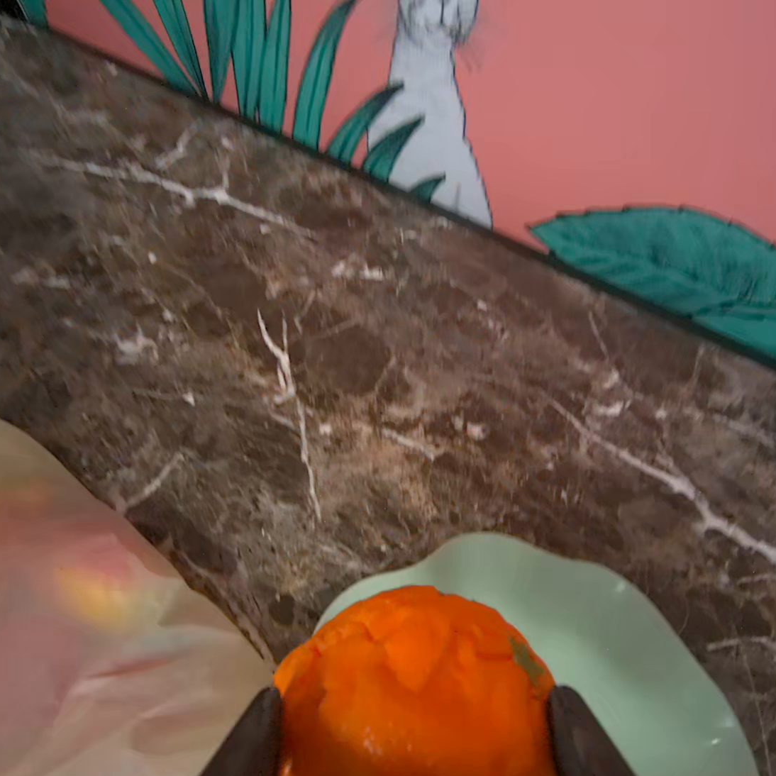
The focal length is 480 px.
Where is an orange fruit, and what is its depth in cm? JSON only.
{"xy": [413, 755], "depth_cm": 7.4}
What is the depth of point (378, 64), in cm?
40.1
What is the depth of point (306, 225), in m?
0.421
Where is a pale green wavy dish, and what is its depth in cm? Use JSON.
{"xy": [594, 628], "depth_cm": 25.3}
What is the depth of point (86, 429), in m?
0.329
